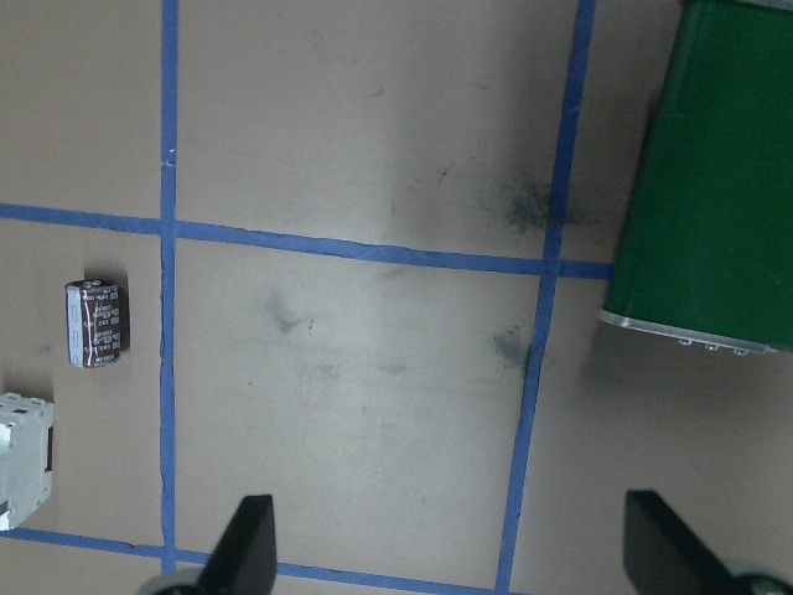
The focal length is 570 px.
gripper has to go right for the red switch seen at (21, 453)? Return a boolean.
false

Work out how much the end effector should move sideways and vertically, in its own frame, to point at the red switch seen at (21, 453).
left by 25.8cm, then down by 6.4cm

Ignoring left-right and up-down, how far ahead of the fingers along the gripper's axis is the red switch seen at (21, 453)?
20.5cm

